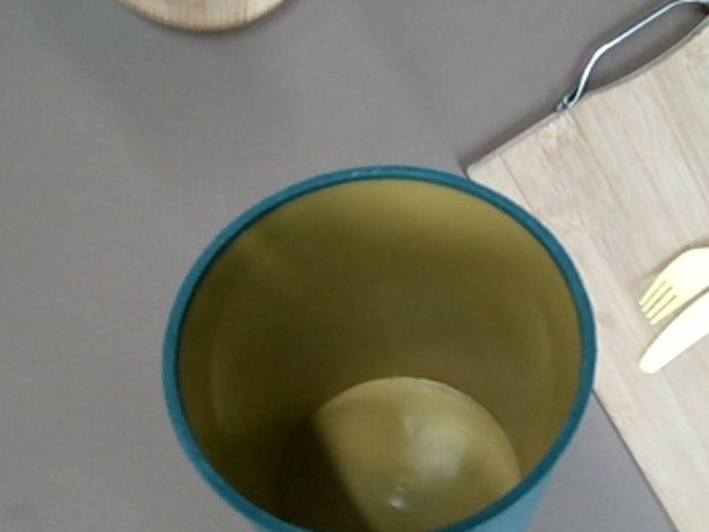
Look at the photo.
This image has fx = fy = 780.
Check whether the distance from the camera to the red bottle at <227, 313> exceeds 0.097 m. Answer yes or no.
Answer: I don't see any red bottle in this image.
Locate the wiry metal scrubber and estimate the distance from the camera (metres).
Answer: I'd need a view that shows the wiry metal scrubber, and this one doesn't.
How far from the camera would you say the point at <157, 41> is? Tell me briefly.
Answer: The depth is 0.444 m.
